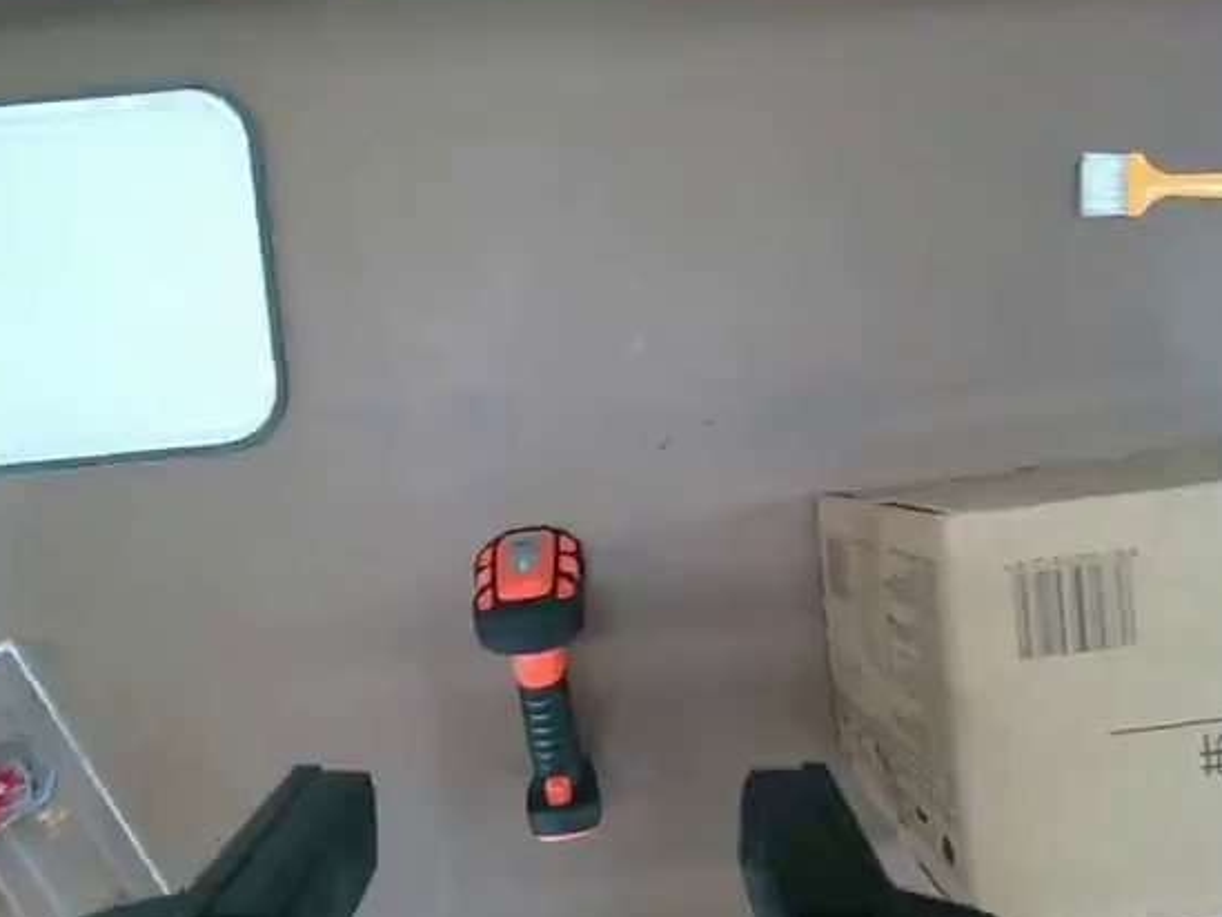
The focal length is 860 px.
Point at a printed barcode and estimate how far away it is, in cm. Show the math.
Location: (1071, 606)
Endpoints: (1016, 611), (1131, 597)
Apparent size = √((1131 - 1016)² + (611 - 597)²) = 116 px
True size ≈ 5.2 cm
Depth = focal length · true size / apparent size = 860 · 5.2 / 116 = 38.6 cm
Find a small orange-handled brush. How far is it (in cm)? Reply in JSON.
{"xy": [1171, 185], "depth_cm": 59.9}
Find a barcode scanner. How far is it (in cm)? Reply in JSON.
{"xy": [533, 673], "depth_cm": 53.9}
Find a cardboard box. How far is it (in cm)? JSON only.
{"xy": [1100, 657], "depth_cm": 37.9}
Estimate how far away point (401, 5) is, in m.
0.580
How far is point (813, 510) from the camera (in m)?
0.608
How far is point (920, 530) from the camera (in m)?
0.404
